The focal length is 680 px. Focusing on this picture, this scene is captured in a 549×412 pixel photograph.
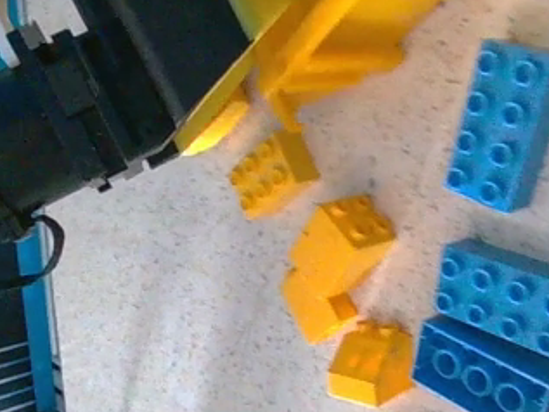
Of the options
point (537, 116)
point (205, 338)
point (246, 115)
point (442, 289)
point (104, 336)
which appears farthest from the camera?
point (104, 336)

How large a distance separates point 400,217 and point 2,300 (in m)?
0.554

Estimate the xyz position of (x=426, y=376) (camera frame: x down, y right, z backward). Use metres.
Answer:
(0.079, 0.071, -0.310)

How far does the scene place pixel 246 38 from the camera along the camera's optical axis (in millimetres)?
226

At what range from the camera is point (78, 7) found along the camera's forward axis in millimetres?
222

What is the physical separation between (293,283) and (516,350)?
13.3 centimetres

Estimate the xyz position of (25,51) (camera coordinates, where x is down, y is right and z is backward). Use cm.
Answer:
(-5.4, -8.7, -23.9)

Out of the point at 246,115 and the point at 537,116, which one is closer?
the point at 537,116

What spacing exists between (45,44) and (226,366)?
0.281 metres

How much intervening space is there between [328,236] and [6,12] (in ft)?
0.559

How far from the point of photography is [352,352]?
34.3 cm

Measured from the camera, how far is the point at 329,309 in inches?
14.13

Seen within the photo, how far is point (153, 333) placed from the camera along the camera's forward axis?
531 millimetres

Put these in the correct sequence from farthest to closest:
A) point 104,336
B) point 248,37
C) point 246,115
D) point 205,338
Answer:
point 104,336 → point 205,338 → point 246,115 → point 248,37

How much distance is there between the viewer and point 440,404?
13.09 inches

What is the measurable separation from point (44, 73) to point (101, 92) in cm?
2.7

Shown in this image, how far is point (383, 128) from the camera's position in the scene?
0.335 metres

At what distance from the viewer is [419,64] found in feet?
1.033

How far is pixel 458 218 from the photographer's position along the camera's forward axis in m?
0.311

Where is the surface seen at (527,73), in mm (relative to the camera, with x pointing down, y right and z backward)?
(-50, 95, -257)

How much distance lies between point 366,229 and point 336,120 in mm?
65

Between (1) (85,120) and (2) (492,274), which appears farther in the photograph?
(2) (492,274)

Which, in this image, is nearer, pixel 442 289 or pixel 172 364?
pixel 442 289
